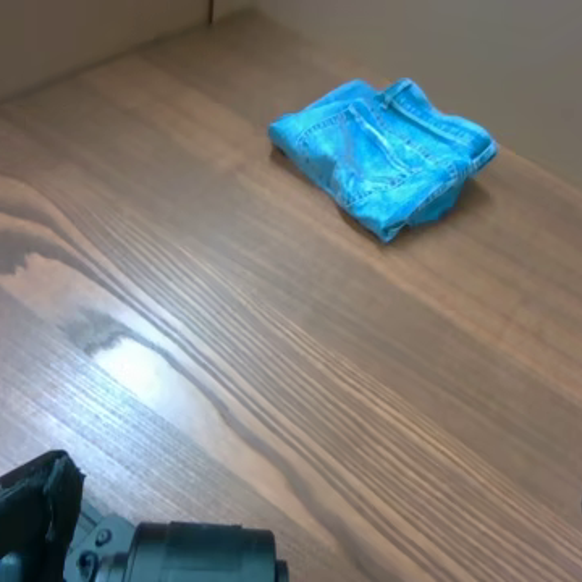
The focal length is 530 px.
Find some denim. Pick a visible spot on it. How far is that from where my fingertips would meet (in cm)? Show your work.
Where the fingertips would meet: pixel (330, 477), depth: about 9.5 cm
Denim: pixel (390, 154), depth: about 65.6 cm
Ahead = object depth - fingertip depth = 65.6 - 9.5 = 56.1 cm
Right of the fingertips: about 7.0 cm
Down from the fingertips: about -20.6 cm
Distance = sqrt(ahead^2 + right^2 + down^2) = sqrt(56.1^2 + 7.0^2 + (-20.6)^2) = 60.2 cm
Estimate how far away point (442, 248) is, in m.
0.636
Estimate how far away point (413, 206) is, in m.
0.605
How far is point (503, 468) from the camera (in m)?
0.476
